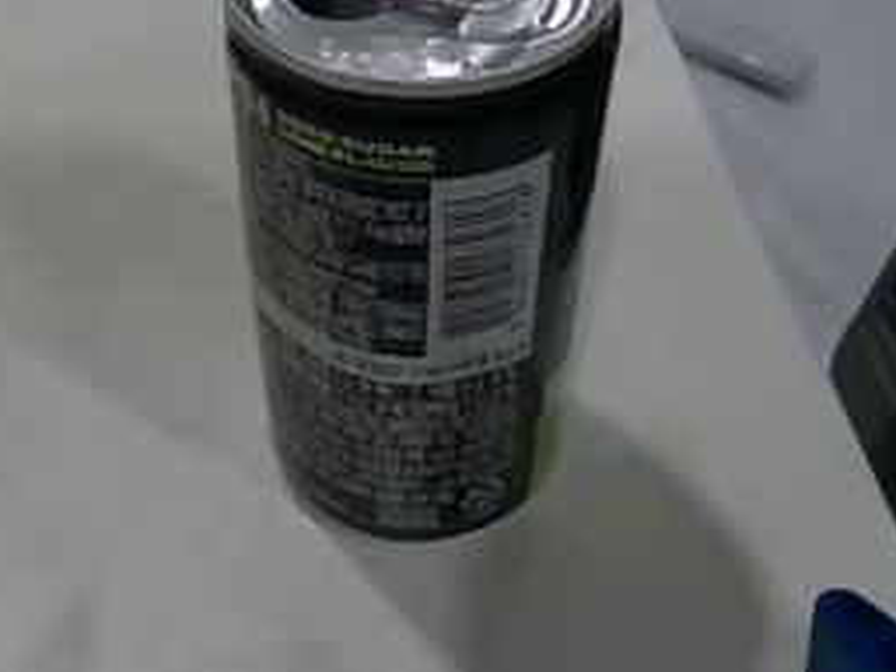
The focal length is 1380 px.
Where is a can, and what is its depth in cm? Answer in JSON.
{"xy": [418, 96], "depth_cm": 16.1}
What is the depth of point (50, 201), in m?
0.298
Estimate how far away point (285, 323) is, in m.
0.207
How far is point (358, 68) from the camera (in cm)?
16.5
